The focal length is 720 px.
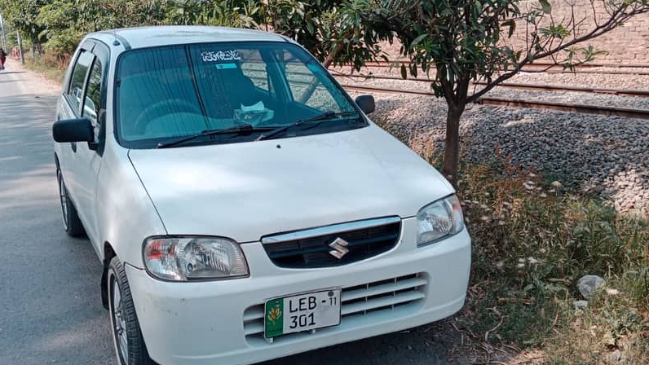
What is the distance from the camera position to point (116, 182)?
3.68 m

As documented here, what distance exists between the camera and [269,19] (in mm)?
7287

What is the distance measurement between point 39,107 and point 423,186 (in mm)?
14203

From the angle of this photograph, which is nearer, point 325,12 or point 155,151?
point 155,151

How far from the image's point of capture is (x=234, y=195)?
3.38 metres

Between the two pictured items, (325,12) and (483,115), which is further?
(483,115)

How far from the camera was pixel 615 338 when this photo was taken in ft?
12.6

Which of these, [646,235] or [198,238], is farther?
[646,235]

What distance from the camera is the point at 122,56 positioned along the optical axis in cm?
447

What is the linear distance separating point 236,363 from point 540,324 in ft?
5.99

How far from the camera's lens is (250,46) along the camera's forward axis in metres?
4.77

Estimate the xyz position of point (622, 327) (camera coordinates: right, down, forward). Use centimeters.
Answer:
(156, 76, 387)

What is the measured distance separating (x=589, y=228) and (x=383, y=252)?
86.1 inches

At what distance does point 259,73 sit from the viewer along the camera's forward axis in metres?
4.66

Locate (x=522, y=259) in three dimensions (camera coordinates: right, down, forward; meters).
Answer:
(1.28, 0.50, 4.75)

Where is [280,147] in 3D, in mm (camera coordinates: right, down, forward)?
(-244, -190, 3935)

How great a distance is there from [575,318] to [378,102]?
26.4 feet

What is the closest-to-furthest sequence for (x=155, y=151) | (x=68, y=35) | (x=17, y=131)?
(x=155, y=151) → (x=17, y=131) → (x=68, y=35)

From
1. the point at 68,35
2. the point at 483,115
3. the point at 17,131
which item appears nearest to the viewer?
the point at 483,115

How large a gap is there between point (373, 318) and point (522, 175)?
3.33 metres

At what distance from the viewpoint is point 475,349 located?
4023mm

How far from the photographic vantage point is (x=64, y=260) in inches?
218

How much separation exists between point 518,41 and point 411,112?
12270 mm
